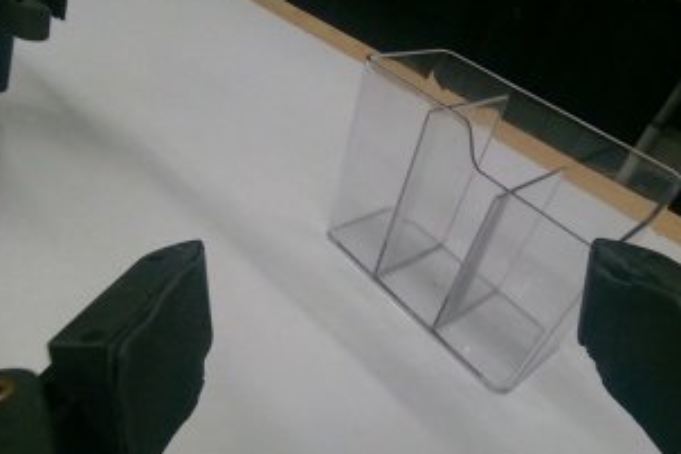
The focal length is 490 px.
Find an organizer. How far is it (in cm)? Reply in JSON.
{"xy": [486, 185], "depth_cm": 18.5}
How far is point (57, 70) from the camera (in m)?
0.352
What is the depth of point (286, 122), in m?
0.370
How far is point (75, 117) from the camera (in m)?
0.311
